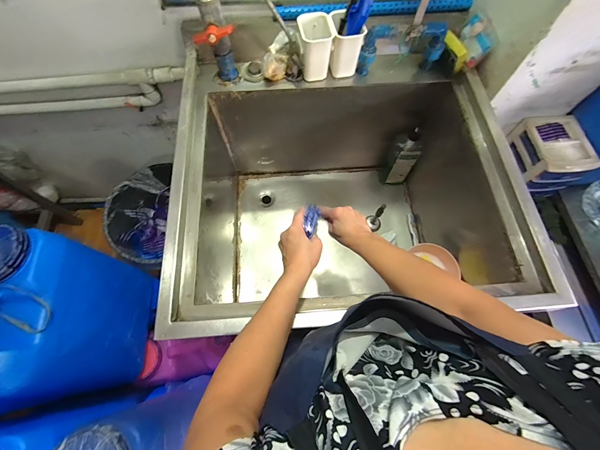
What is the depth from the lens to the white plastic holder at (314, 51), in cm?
67.2
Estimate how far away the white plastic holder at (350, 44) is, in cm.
68.1
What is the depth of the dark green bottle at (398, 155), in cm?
93.2
